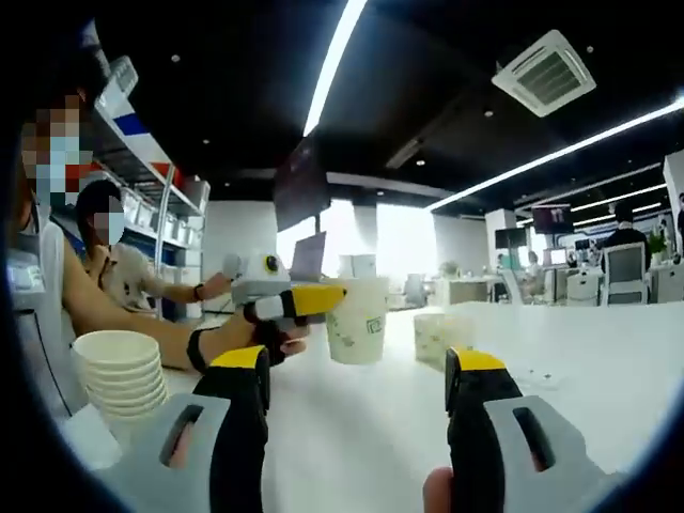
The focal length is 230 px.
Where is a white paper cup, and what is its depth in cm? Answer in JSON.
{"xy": [355, 325], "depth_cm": 21.2}
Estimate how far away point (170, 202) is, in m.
2.173
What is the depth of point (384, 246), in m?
5.401
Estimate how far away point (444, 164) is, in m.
3.936
